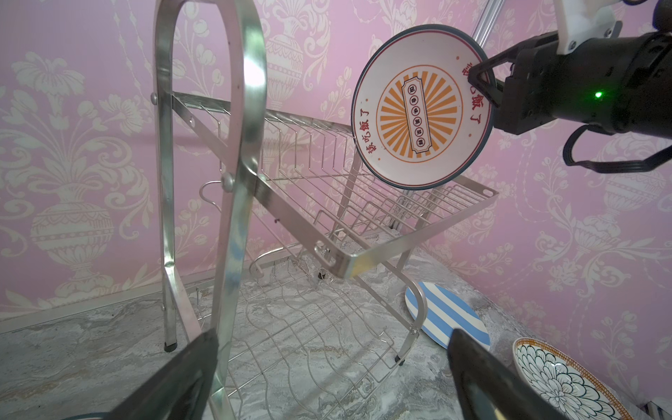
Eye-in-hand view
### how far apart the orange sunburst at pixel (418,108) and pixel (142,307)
Around 52.2 cm

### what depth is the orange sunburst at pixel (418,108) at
Around 34.1 cm

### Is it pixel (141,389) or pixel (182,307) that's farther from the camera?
Pixel (182,307)

